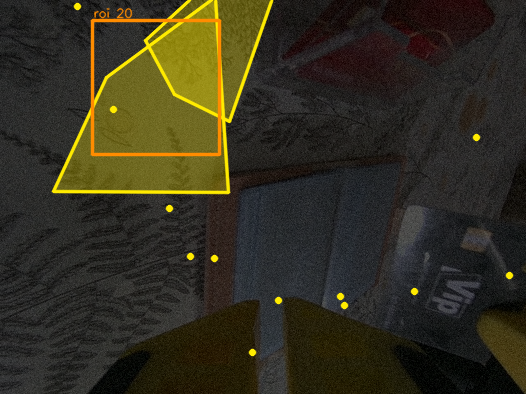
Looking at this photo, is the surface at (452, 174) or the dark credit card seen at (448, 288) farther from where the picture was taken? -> The surface at (452, 174)
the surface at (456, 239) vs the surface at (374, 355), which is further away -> The surface at (456, 239)
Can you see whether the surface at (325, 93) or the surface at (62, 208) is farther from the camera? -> The surface at (325, 93)
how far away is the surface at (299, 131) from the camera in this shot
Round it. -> 6 in
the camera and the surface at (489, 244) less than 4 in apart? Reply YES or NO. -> NO
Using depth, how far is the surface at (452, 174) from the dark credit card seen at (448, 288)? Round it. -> 8 in
